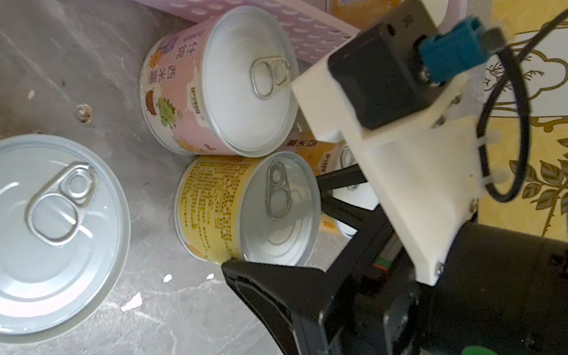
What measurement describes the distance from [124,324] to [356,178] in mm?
165

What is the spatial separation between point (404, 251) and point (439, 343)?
0.037 metres

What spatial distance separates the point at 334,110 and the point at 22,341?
0.477ft

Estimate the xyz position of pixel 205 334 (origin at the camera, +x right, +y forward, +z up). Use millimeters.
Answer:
(-59, 281, -108)

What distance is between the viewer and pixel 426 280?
0.550 ft

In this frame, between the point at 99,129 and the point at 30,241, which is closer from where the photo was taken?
the point at 30,241

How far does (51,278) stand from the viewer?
139mm

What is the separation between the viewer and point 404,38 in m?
0.146

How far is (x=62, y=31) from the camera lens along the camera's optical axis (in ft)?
0.623

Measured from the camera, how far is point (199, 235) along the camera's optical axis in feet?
0.788

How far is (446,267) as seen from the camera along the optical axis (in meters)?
0.173

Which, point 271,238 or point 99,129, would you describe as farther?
point 271,238

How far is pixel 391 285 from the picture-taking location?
16.4 centimetres

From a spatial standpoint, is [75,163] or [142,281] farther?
[142,281]

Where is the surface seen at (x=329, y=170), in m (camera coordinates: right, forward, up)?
(0.029, 0.289, 0.004)

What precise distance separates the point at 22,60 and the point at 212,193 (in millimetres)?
122

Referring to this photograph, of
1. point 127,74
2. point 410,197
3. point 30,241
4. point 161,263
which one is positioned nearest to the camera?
point 30,241

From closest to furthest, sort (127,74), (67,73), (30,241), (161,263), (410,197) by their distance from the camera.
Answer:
(30,241) < (410,197) < (67,73) < (127,74) < (161,263)

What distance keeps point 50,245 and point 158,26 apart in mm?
150

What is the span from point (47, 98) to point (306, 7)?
0.141 m

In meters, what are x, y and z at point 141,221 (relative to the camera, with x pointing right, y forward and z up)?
(-0.090, 0.234, -0.026)

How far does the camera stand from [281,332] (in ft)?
0.681

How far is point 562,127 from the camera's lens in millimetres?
710
